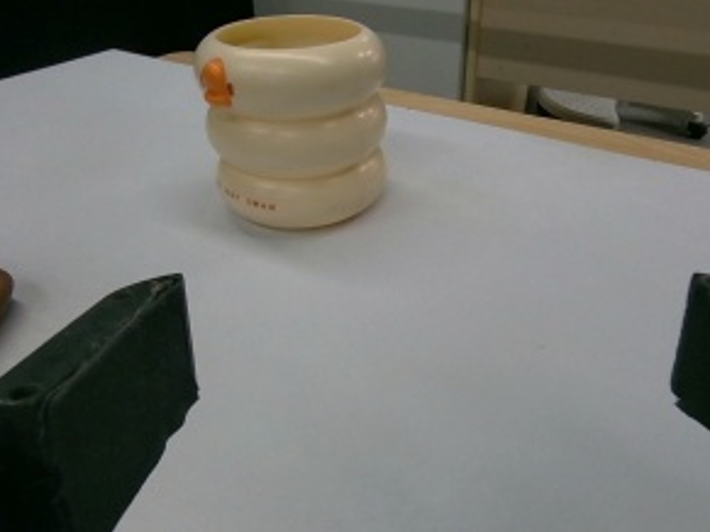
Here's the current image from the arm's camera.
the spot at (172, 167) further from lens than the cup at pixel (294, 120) Yes
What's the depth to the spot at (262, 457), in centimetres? The depth is 18.8 centimetres.
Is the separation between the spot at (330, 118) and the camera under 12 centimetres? No
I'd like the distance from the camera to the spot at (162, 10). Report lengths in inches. It's roughly 58.6 inches from the lens.
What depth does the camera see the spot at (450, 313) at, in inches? Approximately 9.6 inches.
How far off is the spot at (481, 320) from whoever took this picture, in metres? 0.239 metres.
